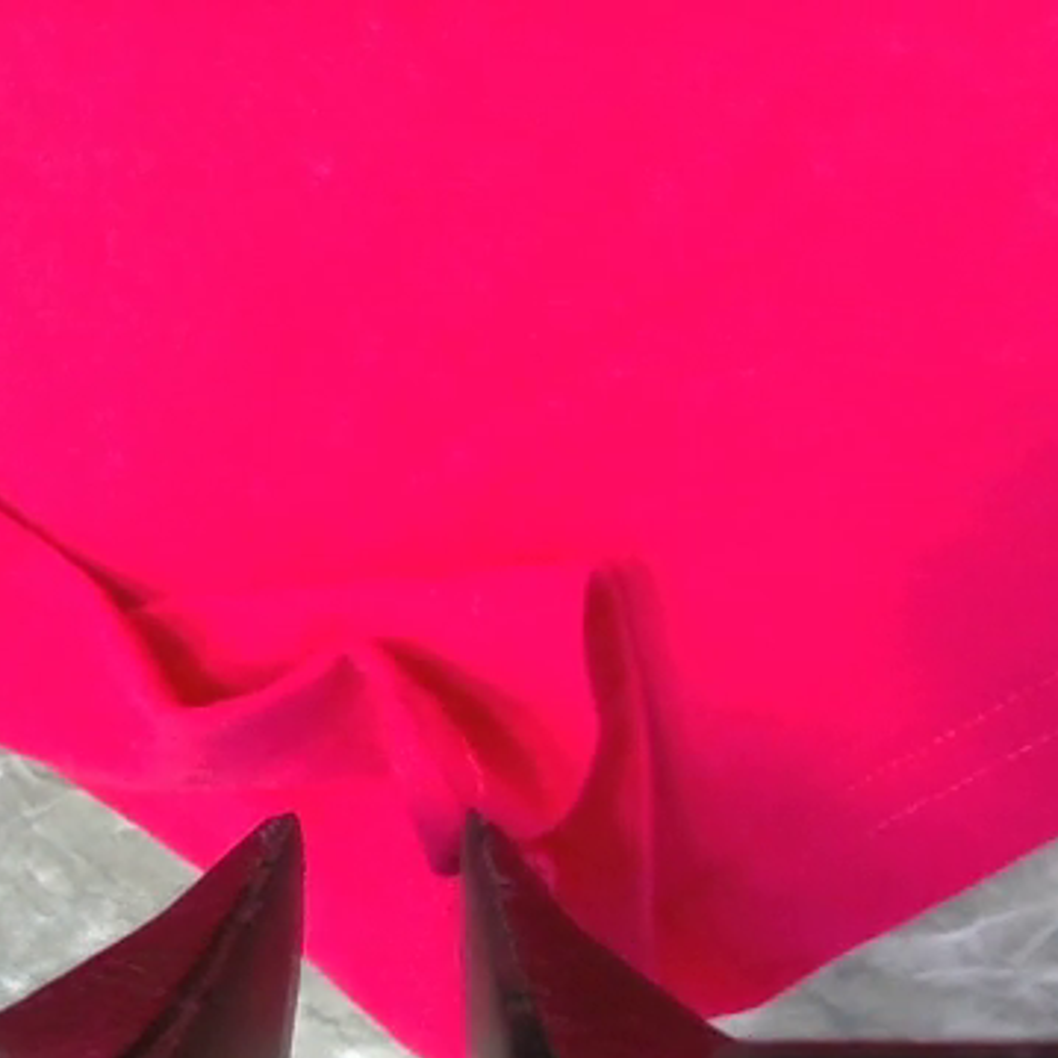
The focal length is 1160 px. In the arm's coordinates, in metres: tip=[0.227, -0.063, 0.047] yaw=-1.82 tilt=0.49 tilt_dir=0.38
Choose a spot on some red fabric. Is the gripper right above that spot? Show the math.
Red fabric: pixel (744, 449)
Where the gripper would land: (417, 778)
Offset right in the image ≈ 0.038 m
Offset up in the image ≈ 0.046 m
Image right, in the arm's axes = (cos(yaw), sin(yaw)) = (cos(-1.82), sin(-1.82)) = (-0.247, -0.969)
Image up, in the arm's axes = (-sin(yaw), cos(yaw)) = (0.969, -0.247)
Move = offset right × image right + offset up × image up = 0.038 × (-0.247, -0.969) + 0.046 × (0.969, -0.247) = (0.035, -0.048) m
Target = tip + move = (0.227, -0.063) + (0.035, -0.048) = (0.262, -0.111) m
Distance to move = √(0.035² + (-0.048)²) = 0.059 m
Lined up (within 0.02 m)? 0.059 ≥ 0.02, so no
